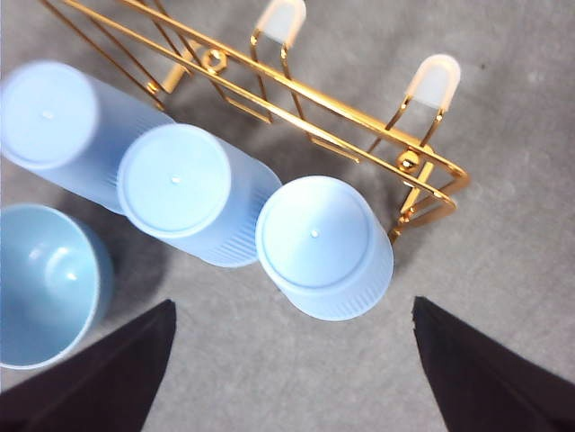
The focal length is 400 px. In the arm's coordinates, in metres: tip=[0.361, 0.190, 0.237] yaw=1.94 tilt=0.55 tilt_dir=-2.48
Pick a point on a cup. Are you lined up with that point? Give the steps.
Cup: pixel (70, 126)
Going straight down, the gripper lands at: (319, 300)
Offset right in the image ≈ -0.122 m
Offset up in the image ≈ 0.083 m
Image right, in the arm's axes = (cos(yaw), sin(yaw)) = (cos(1.94), sin(1.94)) = (-0.361, 0.933)
Image up, in the arm's axes = (-sin(yaw), cos(yaw)) = (-0.933, -0.361)
Move = offset right × image right + offset up × image up = -0.122 × (-0.361, 0.933) + 0.083 × (-0.933, -0.361) = (-0.033, -0.144) m
Target = tip + move = (0.361, 0.190) + (-0.033, -0.144) = (0.328, 0.046) m
Distance to move = √((-0.033)² + (-0.144)²) = 0.148 m
Lined up (within 0.02 m)? 0.148 ≥ 0.02, so no
